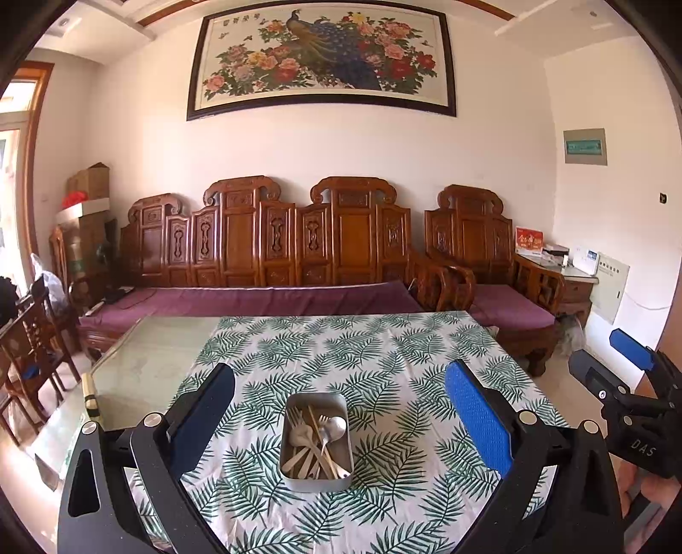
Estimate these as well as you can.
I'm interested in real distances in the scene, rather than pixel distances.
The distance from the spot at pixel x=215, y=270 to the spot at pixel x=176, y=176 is 0.74 meters.
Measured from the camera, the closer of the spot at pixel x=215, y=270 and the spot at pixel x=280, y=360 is the spot at pixel x=280, y=360.
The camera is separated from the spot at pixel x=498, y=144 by 1.41 meters.
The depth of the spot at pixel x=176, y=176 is 1.40 meters.
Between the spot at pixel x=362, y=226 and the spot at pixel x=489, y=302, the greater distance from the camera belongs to the spot at pixel x=362, y=226.
